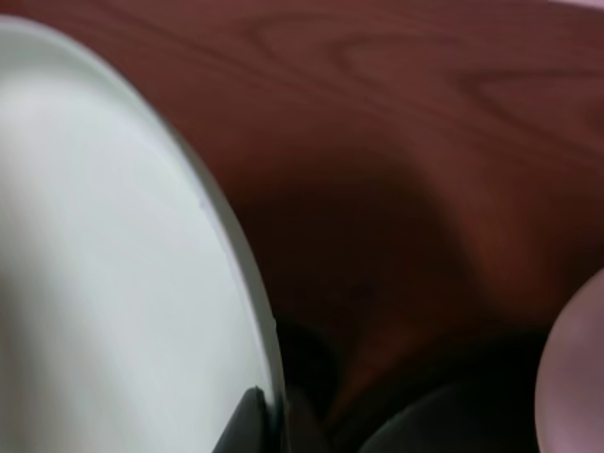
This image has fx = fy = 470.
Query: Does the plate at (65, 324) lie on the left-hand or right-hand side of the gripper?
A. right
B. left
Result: B
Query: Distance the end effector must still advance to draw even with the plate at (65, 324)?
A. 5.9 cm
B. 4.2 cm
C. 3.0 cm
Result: A
